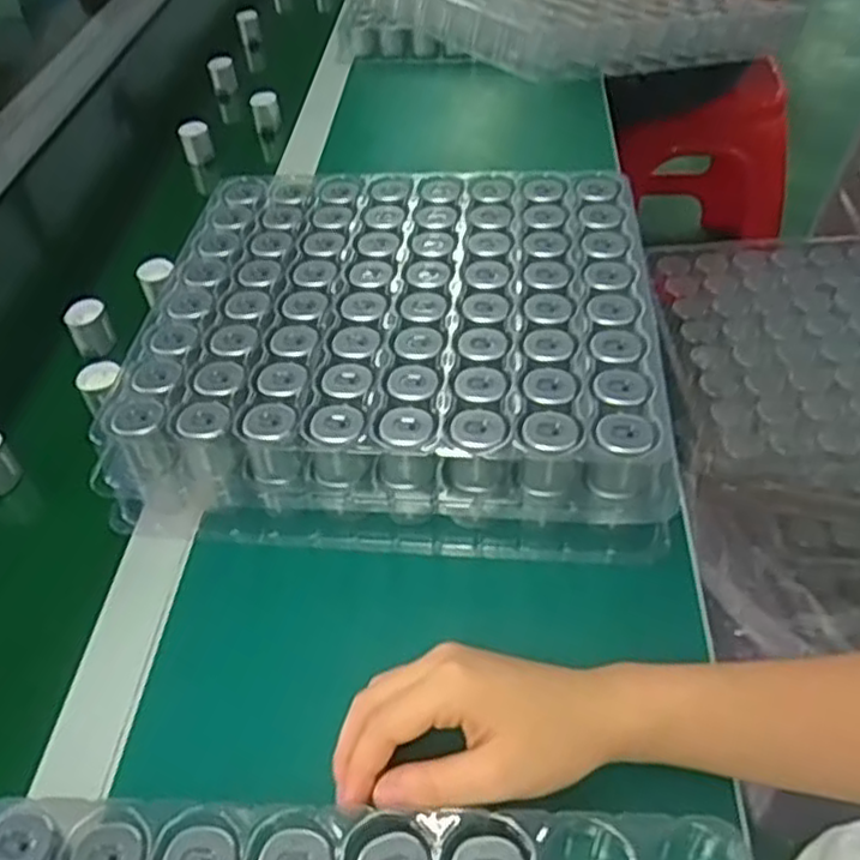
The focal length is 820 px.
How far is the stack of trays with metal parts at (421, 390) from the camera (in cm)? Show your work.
Edge pixels: (93, 412), (669, 408)
True size ~ 40.1 cm
Apparent size = sqrt((669 - 93)**2 + (412 - 408)**2) = 576 px
Depth = focal length * true size / apparent size = 820 * 40.1 / 576 = 57.1 cm
